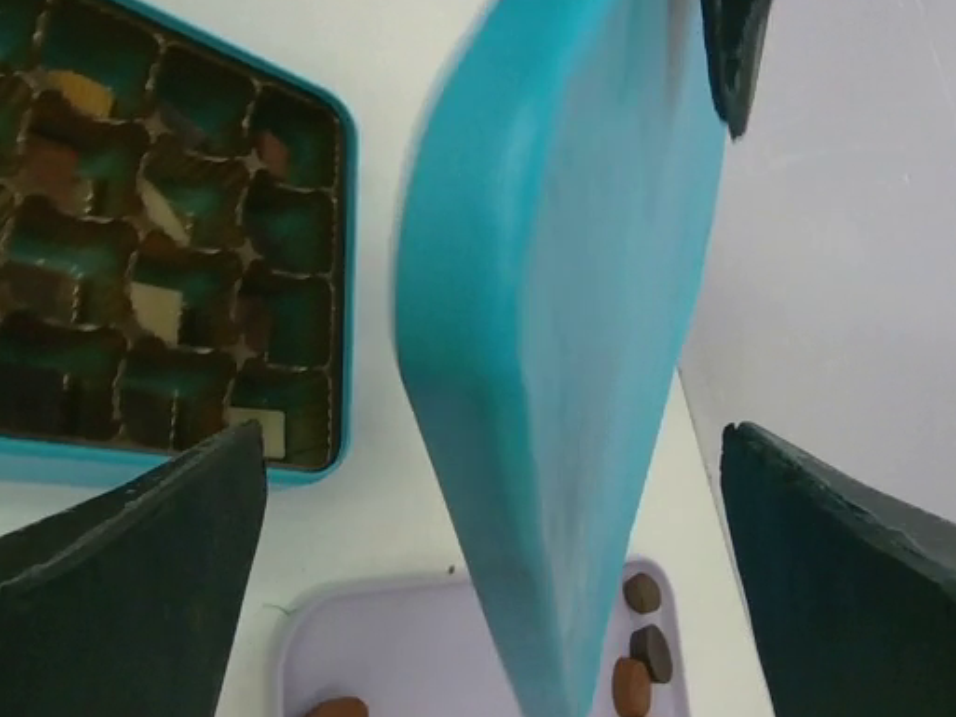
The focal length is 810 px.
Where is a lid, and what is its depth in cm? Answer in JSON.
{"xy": [559, 196], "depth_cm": 8.5}
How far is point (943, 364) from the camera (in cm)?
55.6
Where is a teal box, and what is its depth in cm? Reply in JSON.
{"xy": [77, 306], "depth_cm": 30.1}
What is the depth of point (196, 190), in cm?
34.8
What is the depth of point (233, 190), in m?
0.348
